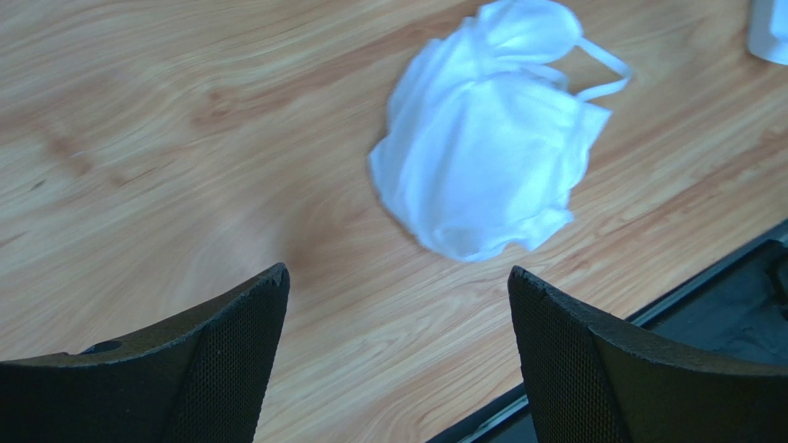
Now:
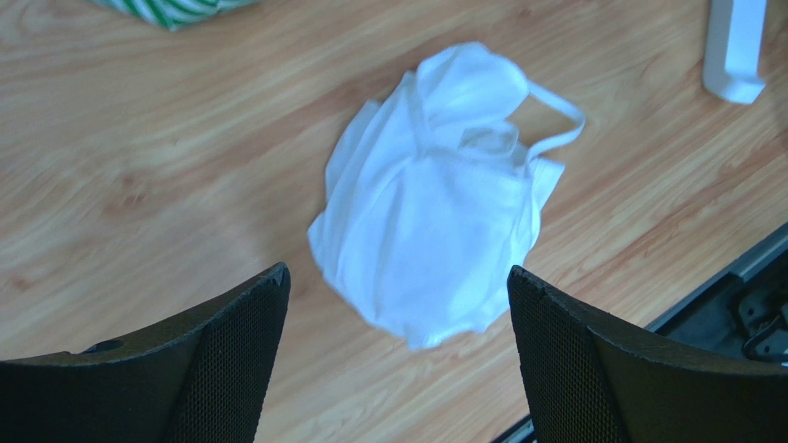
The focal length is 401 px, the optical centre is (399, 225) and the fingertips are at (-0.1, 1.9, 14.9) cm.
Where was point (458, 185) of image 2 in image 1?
[517, 106]
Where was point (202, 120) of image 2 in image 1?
[284, 46]
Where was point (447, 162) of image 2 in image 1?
[507, 83]
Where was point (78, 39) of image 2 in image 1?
out of view
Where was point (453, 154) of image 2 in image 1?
[514, 76]
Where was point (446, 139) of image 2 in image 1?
[505, 68]
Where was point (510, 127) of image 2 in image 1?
[560, 75]
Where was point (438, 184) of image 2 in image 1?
[498, 104]
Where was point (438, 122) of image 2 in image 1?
[498, 54]
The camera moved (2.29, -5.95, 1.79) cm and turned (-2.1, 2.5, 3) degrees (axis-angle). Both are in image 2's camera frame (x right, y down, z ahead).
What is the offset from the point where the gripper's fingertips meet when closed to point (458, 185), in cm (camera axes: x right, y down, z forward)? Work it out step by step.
In image 1: (517, 106)
Lens distortion: small
Corrected for the turn = (517, 106) rotated by (2.1, -2.5, -3) degrees = (493, 86)
Shift in y = 86 - 185 = -99 px
Pixels from centre = 86 - 225 = -139 px
Depth = (focal length * move down - pixels from centre * move ahead) / shift = (401 * (-5.95) - (-139) * 1.79) / (-99) = (-2385.95 - (-248.81)) / (-99) = -2137.14 / (-99) = 21.6 cm
Right of the camera = (x - centre x) * depth / focal length = (458 - 399) * 21.6 / 401 = 3.2 cm
Down from the camera = (y - centre y) * depth / focal length = (185 - 225) * 21.6 / 401 = -2.2 cm
Offset = (right, down, depth) - fingertips = (3.2, -2.2, 21.6) - (-0.1, 1.9, 14.9) = (3.3, -4.1, 6.7) cm
If I closed now, would that point be between the fingertips? no
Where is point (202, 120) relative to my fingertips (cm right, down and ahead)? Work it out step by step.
In image 1: (284, 46)
Lens distortion: small
Corrected for the turn = (284, 46) rotated by (2.1, -2.5, -3) degrees = (253, 32)
Shift in y = 32 - 120 = -88 px
Pixels from centre = 32 - 225 = -193 px
Depth = (focal length * move down - pixels from centre * move ahead) / shift = (401 * (-5.95) - (-193) * 1.79) / (-88) = (-2385.95 - (-345.47)) / (-88) = -2040.48 / (-88) = 23.2 cm
Right of the camera = (x - centre x) * depth / focal length = (202 - 399) * 23.2 / 401 = -11.4 cm
Down from the camera = (y - centre y) * depth / focal length = (120 - 225) * 23.2 / 401 = -6.1 cm
Offset = (right, down, depth) - fingertips = (-11.4, -6.1, 23.2) - (-0.1, 1.9, 14.9) = (-11.3, -8.0, 8.3) cm
If I closed now, would that point be between the fingertips? no
